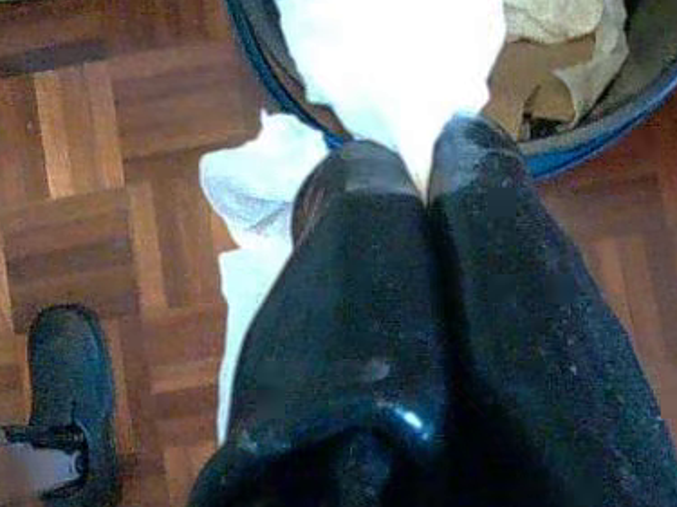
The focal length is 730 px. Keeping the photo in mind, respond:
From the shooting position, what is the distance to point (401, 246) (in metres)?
0.063

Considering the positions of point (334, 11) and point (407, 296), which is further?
point (334, 11)

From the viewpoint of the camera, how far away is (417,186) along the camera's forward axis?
82 mm

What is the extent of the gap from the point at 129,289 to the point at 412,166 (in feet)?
2.143

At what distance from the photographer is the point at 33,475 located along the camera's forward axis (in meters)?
0.581

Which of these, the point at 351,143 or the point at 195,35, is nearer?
the point at 351,143

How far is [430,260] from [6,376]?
2.422 feet

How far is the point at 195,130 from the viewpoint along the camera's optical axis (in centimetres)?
69.9

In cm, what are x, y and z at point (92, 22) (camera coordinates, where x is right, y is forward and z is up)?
(-23.7, 71.0, 22.6)

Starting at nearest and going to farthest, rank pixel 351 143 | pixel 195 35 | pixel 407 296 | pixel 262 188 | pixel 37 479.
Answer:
pixel 407 296, pixel 351 143, pixel 262 188, pixel 37 479, pixel 195 35

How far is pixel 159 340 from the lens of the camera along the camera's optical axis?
70.0cm

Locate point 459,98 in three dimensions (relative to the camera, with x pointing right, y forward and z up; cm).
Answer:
(1.7, 9.8, 2.2)

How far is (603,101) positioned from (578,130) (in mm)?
92

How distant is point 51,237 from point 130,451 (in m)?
0.217

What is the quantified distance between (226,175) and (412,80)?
0.143 feet

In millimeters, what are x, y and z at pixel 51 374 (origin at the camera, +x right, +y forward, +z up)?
(-256, 682, -107)

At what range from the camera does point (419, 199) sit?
73mm

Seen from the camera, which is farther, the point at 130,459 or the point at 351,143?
the point at 130,459

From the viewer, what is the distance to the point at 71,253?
2.343ft

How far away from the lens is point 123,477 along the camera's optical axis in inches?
27.55

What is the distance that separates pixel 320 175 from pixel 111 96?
2.237 feet

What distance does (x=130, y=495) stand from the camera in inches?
27.55

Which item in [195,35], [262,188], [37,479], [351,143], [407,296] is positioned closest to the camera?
[407,296]
